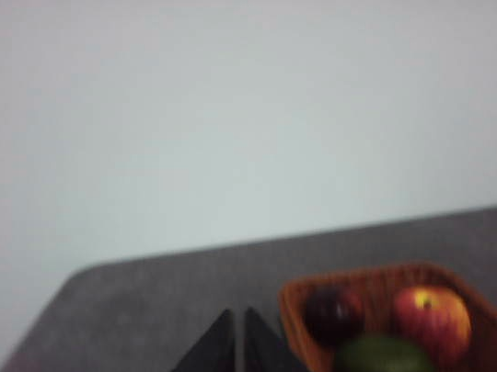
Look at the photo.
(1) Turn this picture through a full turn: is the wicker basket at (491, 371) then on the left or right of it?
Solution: right
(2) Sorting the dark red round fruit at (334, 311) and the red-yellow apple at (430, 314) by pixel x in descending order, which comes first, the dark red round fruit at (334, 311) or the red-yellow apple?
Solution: the red-yellow apple
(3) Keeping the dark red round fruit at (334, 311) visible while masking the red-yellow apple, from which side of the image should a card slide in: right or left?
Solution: right
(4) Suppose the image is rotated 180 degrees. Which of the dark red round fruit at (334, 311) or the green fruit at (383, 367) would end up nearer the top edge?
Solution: the green fruit
